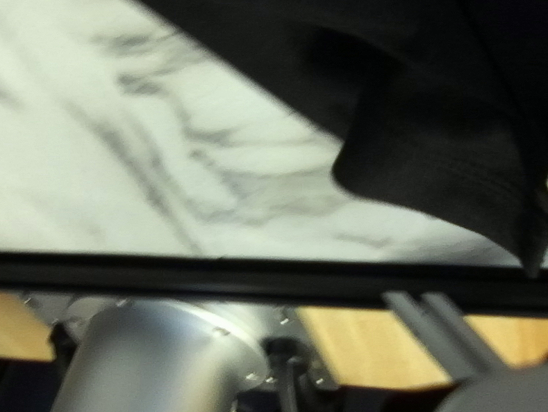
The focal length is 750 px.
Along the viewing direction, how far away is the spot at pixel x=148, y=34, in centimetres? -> 26.4 centimetres, roughly.
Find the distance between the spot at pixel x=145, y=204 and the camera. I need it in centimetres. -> Estimated at 35.4 centimetres.
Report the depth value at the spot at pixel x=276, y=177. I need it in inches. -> That's 12.3 inches.
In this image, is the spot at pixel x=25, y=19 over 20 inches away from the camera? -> no
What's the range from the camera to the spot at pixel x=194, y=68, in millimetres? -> About 272 millimetres from the camera.
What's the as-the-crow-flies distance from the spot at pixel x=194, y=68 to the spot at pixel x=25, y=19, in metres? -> About 0.062 metres, straight-line.
